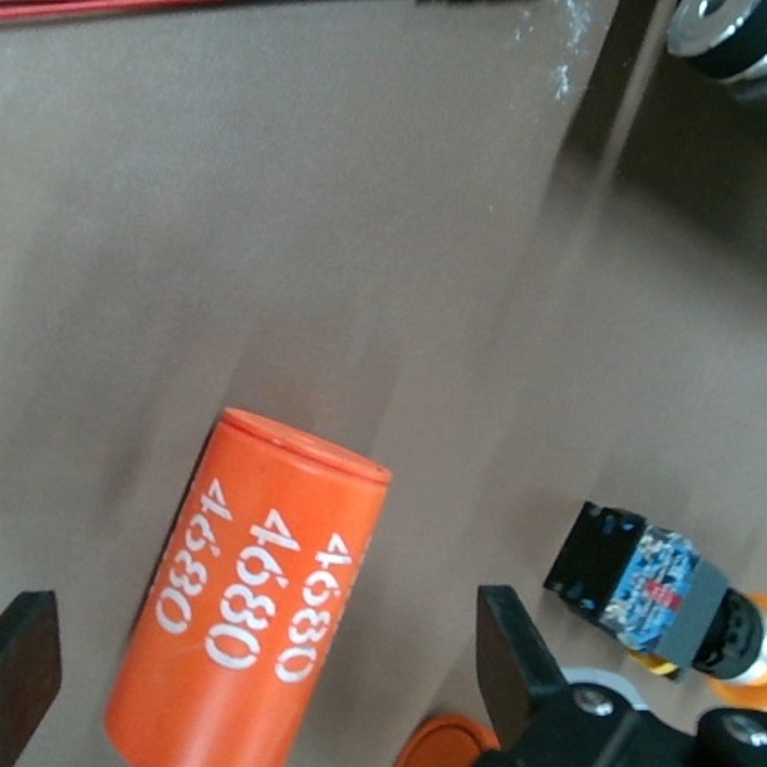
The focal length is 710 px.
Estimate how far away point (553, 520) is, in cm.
23.1
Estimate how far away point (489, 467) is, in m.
0.223
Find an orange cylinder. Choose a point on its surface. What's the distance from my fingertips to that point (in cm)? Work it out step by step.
Where the fingertips would meet: pixel (272, 603), depth: about 16.4 cm
Orange cylinder: pixel (249, 617), depth: about 15.7 cm
Ahead = object depth - fingertip depth = 15.7 - 16.4 = -0.7 cm
Right of the fingertips: about -0.5 cm
Down from the fingertips: about 0.0 cm
Straight-line distance = sqrt(ahead^2 + right^2 + down^2) = sqrt((-0.7)^2 + (-0.5)^2 + 0.0^2) = 0.9 cm
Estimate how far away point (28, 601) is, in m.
0.143
